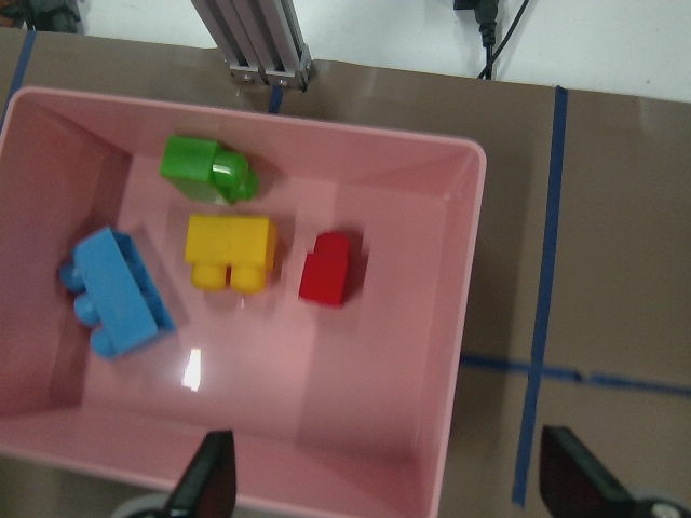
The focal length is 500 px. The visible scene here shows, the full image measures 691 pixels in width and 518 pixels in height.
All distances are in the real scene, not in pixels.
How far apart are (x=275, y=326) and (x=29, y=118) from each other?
0.772 feet

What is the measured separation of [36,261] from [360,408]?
0.274 metres

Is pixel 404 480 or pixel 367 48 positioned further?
pixel 367 48

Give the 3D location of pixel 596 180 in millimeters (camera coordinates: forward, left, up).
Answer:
(404, -201, 63)

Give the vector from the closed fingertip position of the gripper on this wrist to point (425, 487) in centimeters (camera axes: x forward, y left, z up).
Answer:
(15.6, -3.7, -8.6)

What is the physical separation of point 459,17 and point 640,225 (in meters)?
0.278

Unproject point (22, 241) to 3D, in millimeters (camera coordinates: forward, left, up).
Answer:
(367, 239, 13)

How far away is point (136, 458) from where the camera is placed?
0.328 meters

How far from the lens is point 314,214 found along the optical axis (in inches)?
16.52

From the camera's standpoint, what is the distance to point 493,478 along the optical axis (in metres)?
0.381

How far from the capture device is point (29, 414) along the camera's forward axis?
0.375 metres

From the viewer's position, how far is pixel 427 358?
391mm

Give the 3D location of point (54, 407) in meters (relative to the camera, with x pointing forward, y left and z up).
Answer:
(0.402, 0.235, -0.119)

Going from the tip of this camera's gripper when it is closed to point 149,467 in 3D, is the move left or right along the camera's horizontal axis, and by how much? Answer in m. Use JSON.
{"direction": "left", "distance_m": 0.136}

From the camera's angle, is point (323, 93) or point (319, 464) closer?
point (319, 464)

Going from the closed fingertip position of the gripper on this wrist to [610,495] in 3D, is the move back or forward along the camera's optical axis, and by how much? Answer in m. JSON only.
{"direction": "back", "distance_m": 0.051}

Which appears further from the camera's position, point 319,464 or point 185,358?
point 185,358

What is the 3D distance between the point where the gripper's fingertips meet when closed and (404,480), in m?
0.227

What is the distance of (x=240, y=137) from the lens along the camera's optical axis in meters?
0.364

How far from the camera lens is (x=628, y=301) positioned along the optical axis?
390mm

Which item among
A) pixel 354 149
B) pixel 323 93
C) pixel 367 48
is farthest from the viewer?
pixel 367 48

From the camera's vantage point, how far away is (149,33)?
53.9cm

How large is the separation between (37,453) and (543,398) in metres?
0.352

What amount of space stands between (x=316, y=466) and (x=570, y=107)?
0.349m

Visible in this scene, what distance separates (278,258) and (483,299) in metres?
0.170

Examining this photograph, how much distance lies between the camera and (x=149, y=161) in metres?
0.437

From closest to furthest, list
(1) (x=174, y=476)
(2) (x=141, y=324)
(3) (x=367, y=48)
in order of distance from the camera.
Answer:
(1) (x=174, y=476) → (2) (x=141, y=324) → (3) (x=367, y=48)
